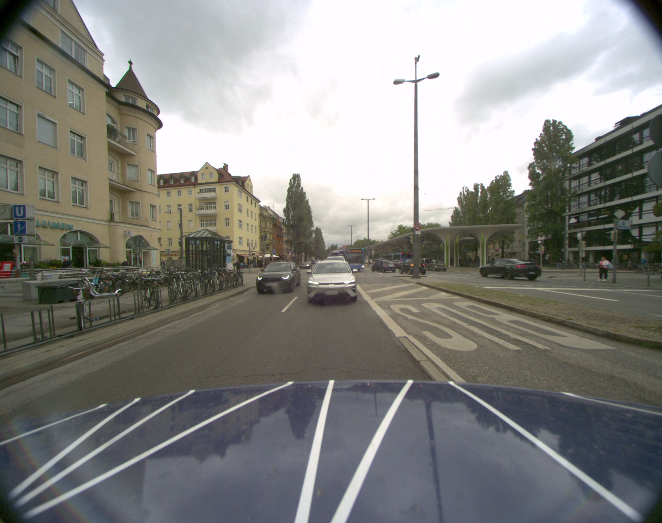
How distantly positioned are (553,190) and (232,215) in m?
61.0

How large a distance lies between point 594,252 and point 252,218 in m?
70.1

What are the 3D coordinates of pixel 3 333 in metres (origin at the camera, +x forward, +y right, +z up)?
(5.72, -8.10, -1.71)

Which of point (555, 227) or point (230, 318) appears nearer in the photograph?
point (230, 318)

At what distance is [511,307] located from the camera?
22.1 feet

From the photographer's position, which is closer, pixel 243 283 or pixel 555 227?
pixel 243 283

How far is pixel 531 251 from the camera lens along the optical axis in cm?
5925

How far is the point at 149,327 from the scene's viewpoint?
5792mm

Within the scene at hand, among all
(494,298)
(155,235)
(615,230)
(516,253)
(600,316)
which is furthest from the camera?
(516,253)

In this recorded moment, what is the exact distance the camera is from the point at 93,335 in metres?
5.02

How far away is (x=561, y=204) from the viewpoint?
136 feet

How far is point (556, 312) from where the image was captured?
6.07 metres

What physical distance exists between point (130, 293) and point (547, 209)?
62.1 meters

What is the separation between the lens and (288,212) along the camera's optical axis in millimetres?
74688

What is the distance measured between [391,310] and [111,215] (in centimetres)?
2665

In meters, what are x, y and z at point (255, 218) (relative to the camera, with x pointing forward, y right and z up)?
(59.57, -19.70, 11.54)

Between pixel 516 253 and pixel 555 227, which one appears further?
pixel 516 253

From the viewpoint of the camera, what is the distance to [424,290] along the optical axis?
11.4 metres

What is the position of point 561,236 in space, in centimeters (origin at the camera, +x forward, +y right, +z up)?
(4370, 4305, 526)

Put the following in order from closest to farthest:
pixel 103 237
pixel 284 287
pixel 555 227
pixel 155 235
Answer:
pixel 284 287
pixel 103 237
pixel 155 235
pixel 555 227

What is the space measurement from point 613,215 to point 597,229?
4155 cm

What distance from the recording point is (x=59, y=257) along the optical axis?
56.3 feet

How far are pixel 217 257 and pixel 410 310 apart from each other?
17692mm
